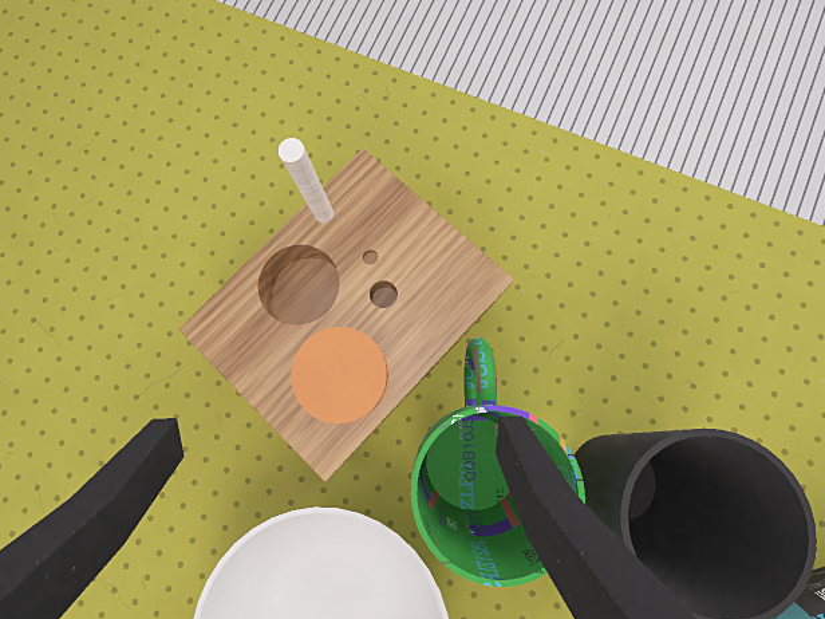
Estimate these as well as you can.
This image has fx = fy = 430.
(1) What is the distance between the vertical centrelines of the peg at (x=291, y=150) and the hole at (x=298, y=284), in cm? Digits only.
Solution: 4
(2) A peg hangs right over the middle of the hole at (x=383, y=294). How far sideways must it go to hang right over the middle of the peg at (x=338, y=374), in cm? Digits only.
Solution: 5
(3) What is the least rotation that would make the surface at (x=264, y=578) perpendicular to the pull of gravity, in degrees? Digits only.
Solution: 37
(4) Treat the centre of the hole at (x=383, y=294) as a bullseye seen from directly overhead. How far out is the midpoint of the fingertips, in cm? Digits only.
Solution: 6
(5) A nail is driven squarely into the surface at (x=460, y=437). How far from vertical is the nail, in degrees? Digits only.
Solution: 0
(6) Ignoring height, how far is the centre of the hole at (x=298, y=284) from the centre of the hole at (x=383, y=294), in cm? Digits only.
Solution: 5
